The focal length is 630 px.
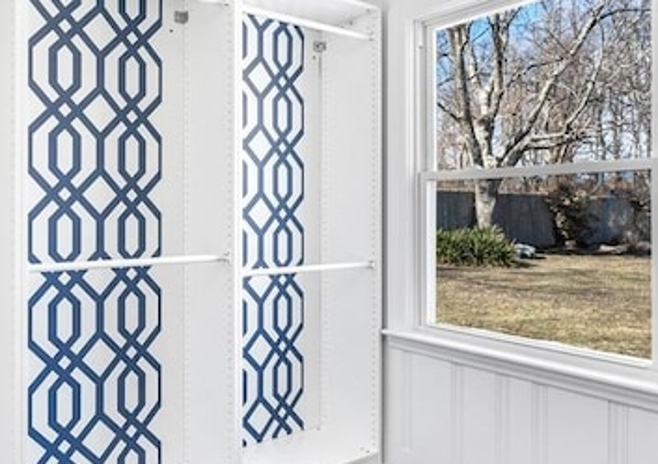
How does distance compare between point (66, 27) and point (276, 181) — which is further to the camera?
point (276, 181)

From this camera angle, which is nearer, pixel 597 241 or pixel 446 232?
pixel 597 241

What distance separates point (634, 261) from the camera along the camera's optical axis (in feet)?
7.58

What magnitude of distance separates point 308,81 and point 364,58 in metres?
0.34

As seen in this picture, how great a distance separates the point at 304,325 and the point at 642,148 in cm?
168

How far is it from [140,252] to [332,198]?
3.41ft

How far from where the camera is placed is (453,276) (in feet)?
9.32

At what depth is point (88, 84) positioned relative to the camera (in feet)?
7.63

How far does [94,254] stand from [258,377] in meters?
1.06

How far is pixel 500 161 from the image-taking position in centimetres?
266

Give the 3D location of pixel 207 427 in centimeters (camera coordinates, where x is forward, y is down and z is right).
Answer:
(249, 78, -49)

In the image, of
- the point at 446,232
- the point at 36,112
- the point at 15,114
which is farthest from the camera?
the point at 446,232

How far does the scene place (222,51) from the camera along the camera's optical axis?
2.37 m

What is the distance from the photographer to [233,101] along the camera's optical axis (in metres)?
2.35

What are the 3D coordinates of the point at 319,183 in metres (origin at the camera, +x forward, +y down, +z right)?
(3.22, -0.25, -0.06)

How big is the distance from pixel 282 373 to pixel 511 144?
1.51 meters

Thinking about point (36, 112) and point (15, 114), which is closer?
point (15, 114)

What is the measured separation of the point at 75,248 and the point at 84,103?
22.4 inches

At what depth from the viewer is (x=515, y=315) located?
2.63 meters

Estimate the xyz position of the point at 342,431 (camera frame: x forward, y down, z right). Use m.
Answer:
(3.08, 0.95, 0.05)

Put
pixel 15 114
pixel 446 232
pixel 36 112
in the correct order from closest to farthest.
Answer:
pixel 15 114
pixel 36 112
pixel 446 232

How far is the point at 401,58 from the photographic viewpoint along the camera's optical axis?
287 centimetres

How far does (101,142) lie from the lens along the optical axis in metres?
2.38
